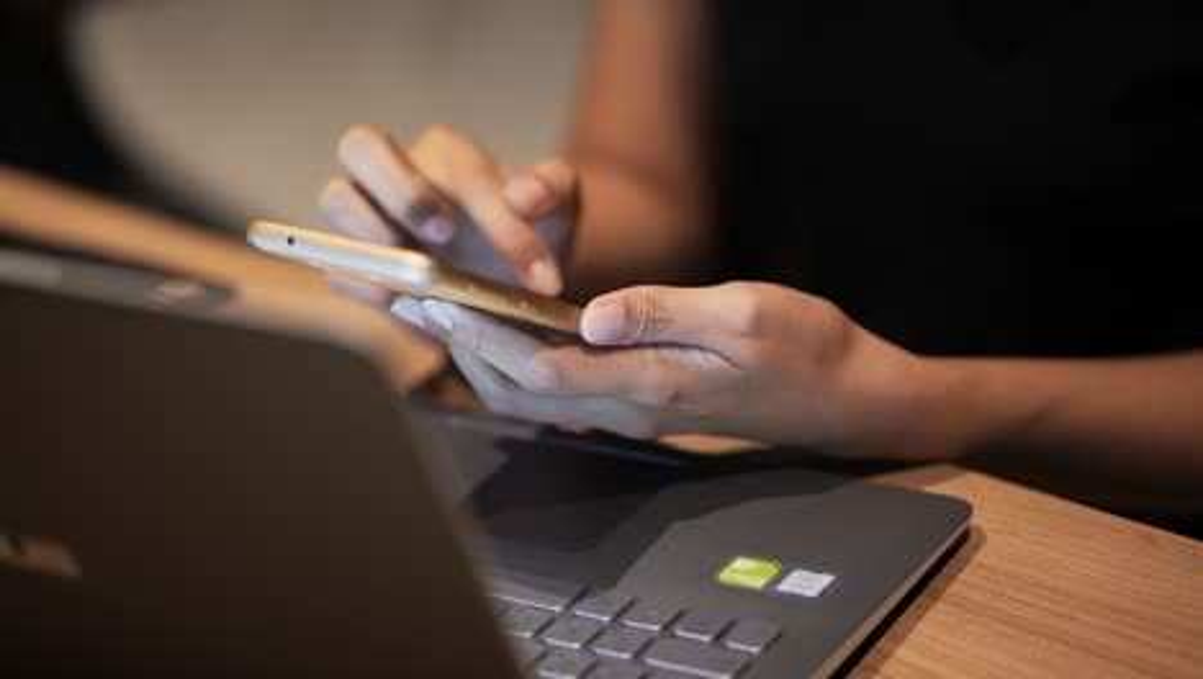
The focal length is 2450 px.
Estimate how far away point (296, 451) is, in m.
0.67
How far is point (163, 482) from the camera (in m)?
0.69
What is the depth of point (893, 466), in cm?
102.9
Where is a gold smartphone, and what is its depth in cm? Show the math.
Pixel: (415, 273)
Edges: (248, 227), (579, 320)
Span in the image = sqrt((579 - 248)^2 + (320 - 227)^2) = 344 px
True span ≈ 11.5 cm
Depth = focal length * true span / span in the image = 2450 * 11.5 / 344 = 81.9 cm
